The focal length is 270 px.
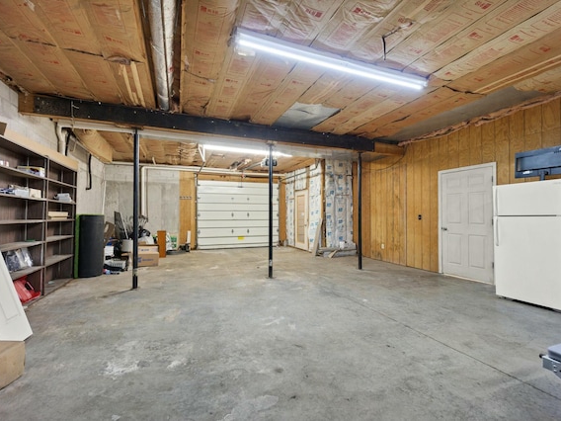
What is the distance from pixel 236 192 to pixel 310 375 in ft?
25.8

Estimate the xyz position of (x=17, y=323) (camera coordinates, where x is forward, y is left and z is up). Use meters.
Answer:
(2.17, 2.24, -0.96)

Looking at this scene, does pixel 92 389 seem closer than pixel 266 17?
Yes

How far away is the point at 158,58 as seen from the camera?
2.48m

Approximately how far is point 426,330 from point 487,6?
9.07 ft

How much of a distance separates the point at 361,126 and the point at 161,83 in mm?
3260

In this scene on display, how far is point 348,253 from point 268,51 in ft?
20.0

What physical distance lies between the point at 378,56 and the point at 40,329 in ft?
13.8

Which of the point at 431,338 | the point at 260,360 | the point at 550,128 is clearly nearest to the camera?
the point at 260,360

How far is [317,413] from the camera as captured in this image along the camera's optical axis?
4.94 feet

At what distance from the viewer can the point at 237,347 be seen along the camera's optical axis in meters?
2.25

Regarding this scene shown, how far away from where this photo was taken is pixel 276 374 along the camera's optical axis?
1874 millimetres

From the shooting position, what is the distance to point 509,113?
4.19 m

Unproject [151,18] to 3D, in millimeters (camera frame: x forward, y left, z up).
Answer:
(1947, 963, 1430)

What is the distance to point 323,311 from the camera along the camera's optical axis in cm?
313

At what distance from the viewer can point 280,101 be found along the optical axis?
359 cm

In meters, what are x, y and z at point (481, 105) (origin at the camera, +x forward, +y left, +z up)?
(4.13, -2.99, 1.57)

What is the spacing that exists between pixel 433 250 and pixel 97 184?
805cm

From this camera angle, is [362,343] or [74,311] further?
[74,311]

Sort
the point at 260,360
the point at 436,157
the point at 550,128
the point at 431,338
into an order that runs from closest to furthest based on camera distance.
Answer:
1. the point at 260,360
2. the point at 431,338
3. the point at 550,128
4. the point at 436,157

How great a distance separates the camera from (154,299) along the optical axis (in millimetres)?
3462

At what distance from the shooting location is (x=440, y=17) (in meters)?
2.15
